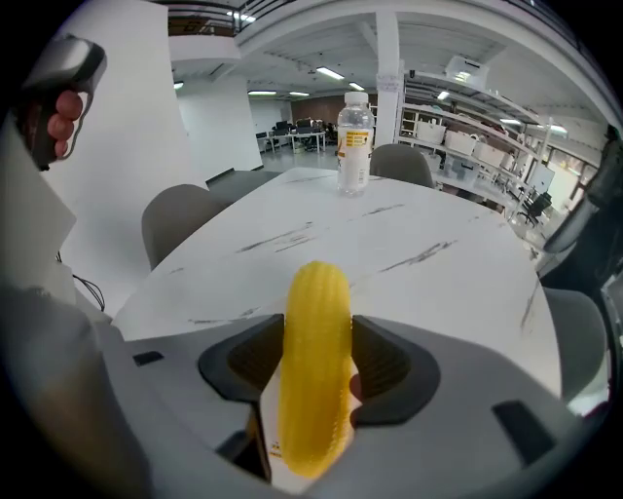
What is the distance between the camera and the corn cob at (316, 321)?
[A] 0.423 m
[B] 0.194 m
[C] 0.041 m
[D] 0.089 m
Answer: D
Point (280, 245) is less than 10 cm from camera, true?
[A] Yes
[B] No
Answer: B
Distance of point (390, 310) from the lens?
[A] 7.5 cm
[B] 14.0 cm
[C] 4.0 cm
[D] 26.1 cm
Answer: B
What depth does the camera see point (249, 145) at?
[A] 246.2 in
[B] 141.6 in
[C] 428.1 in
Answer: B
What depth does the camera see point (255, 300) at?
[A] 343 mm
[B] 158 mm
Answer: B
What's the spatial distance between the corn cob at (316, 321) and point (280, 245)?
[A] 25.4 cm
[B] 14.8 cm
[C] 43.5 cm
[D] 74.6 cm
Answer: B
